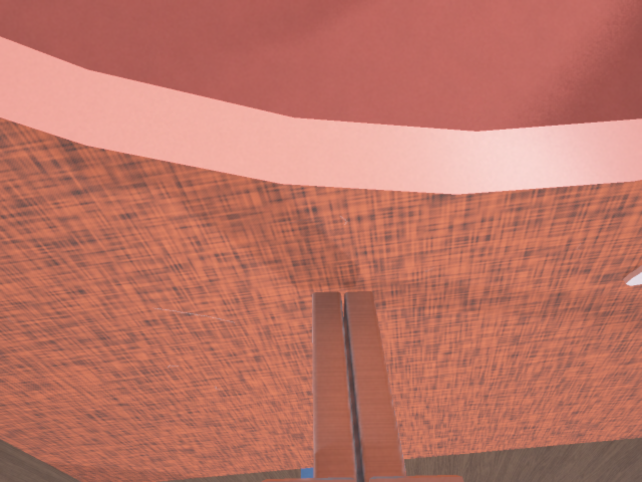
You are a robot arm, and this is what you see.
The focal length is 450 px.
**Question:** Which is nearer to the camera, would you say: the point at (560, 434) or the point at (571, 287)? Format: JSON
**Answer:** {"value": "point at (571, 287)"}

**Question:** How do the point at (151, 239) and the point at (216, 309) compare, which is closer to the camera? Format: JSON
**Answer:** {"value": "point at (151, 239)"}

**Question:** the point at (82, 196) or the point at (94, 379) nearer to camera
Format: JSON
**Answer:** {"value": "point at (82, 196)"}

